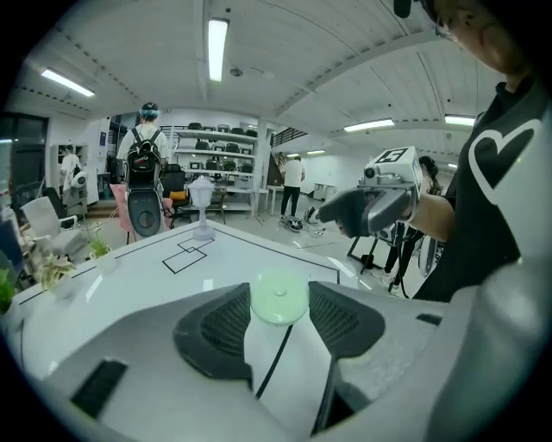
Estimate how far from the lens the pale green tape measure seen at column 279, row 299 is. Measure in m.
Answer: 0.09
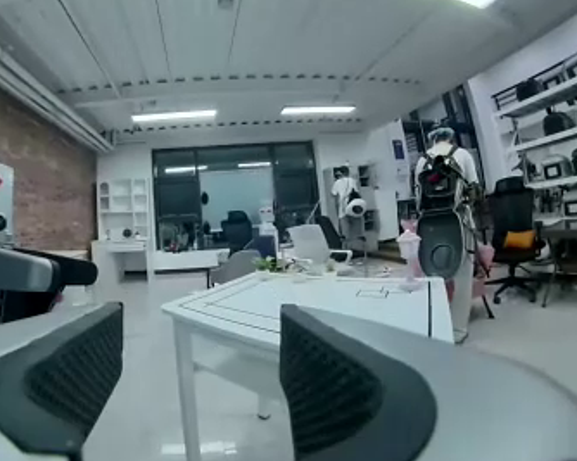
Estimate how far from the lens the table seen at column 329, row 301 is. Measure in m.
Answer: 0.89
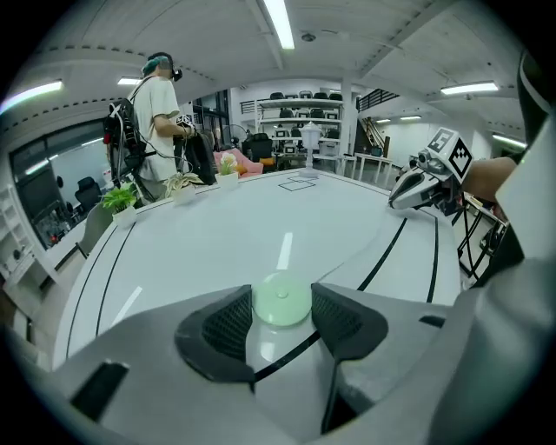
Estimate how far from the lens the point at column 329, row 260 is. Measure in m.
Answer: 0.15
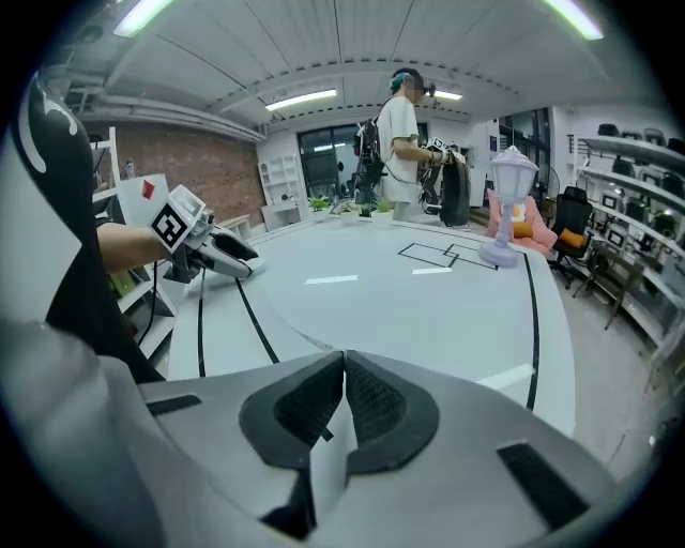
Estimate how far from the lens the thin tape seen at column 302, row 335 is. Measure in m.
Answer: 0.16
